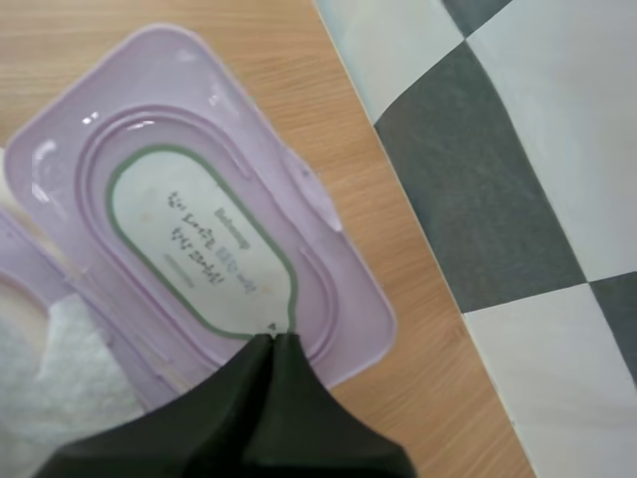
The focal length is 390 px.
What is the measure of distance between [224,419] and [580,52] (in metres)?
0.218

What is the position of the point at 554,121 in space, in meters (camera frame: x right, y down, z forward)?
(0.122, -0.063, 0.200)

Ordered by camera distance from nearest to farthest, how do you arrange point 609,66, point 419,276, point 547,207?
point 609,66, point 547,207, point 419,276

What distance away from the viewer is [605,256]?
19.6 cm

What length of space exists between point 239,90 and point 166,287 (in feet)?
0.464

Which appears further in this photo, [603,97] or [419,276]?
[419,276]

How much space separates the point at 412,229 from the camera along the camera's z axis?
0.912 ft

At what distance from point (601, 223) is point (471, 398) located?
0.443ft

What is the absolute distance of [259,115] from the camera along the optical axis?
24.9 cm

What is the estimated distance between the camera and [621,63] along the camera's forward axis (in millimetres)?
169

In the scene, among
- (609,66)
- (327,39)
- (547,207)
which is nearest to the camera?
(609,66)

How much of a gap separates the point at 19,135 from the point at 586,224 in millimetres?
289

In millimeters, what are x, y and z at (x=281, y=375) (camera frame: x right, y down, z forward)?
(-9, 30, 86)

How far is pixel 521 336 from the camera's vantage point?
24.5 cm

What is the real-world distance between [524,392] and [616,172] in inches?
5.88

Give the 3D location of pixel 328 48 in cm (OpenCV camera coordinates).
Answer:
(0.6, -15.2, 29.9)

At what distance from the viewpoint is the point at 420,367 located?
0.245 metres

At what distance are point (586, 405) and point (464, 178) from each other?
152mm

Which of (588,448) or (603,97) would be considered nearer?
(603,97)

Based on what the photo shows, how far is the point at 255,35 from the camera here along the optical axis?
271mm

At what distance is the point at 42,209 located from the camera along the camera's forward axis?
17.1 centimetres

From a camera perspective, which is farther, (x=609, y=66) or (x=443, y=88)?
(x=443, y=88)

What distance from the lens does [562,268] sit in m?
0.216
